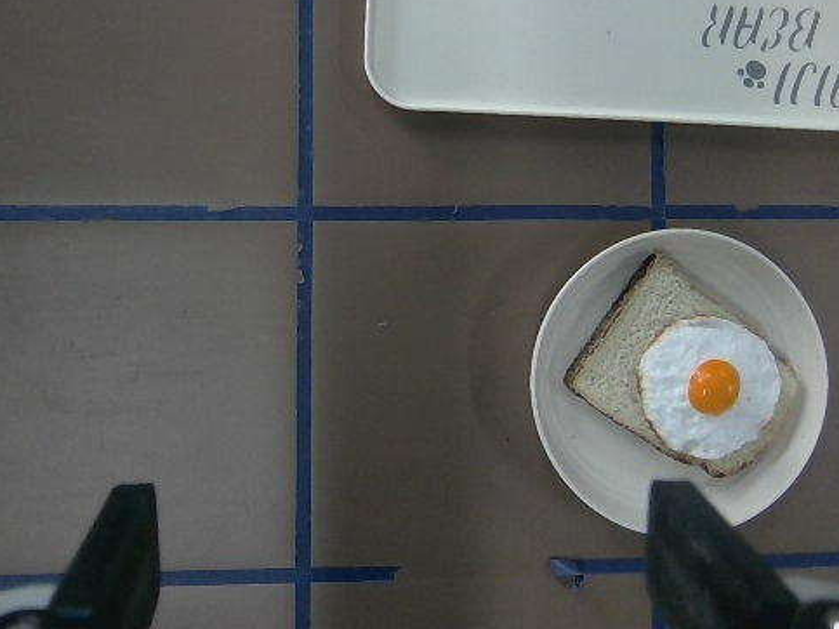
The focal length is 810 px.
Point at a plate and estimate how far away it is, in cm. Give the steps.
Pixel: (603, 463)
Opposite edges: (530, 389), (825, 367)
Size in pixels = √((825 - 530)² + (389 - 367)²) = 296 px
True size ≈ 19.7 cm
Distance = focal length · true size / size in pixels = 810 · 19.7 / 296 = 53.9 cm
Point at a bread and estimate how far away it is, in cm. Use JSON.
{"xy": [659, 297], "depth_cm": 52.4}
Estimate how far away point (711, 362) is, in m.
0.515
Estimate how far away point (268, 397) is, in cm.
52.9
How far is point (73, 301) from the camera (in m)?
0.524
